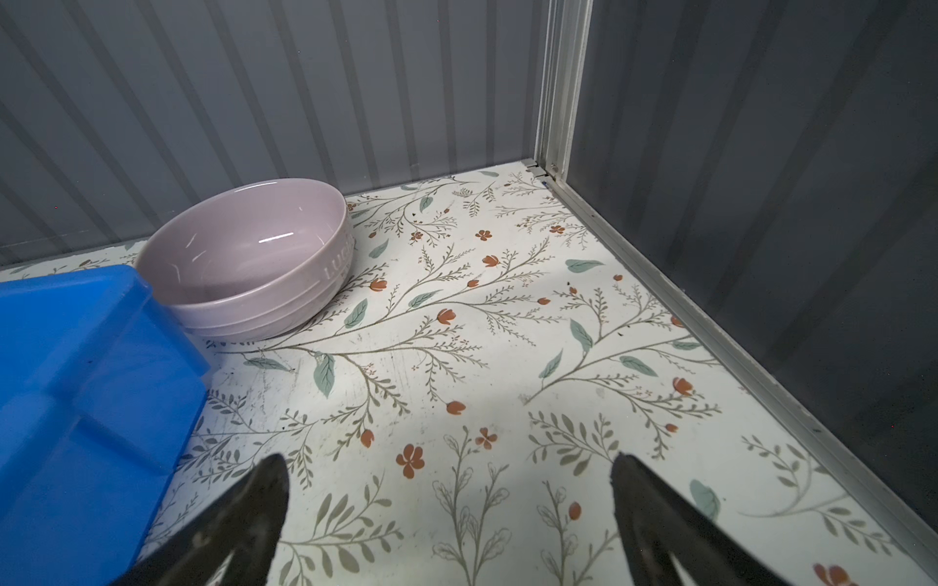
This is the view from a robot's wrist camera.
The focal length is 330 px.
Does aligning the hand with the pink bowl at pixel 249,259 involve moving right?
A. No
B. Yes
A.
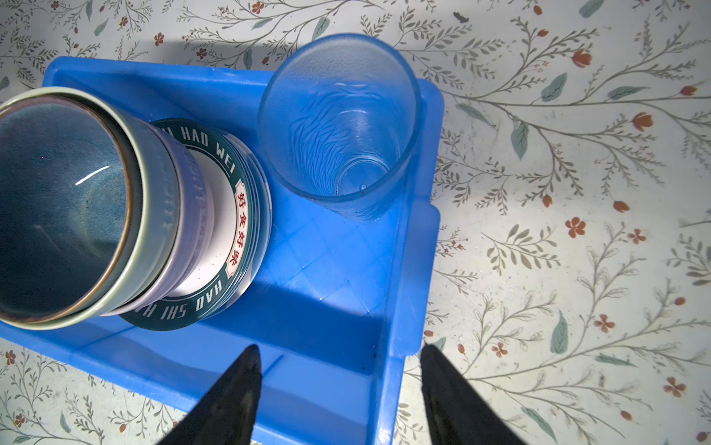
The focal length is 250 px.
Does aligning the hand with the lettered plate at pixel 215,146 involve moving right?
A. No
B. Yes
A.
